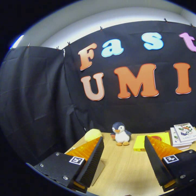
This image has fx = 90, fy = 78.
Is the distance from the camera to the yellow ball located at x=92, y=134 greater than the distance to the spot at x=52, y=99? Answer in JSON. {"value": false}
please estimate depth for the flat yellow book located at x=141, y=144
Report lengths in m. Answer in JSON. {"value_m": 0.493}
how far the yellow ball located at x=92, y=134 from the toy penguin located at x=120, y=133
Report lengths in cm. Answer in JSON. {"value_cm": 24.5}
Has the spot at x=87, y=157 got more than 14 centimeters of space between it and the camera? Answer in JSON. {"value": false}
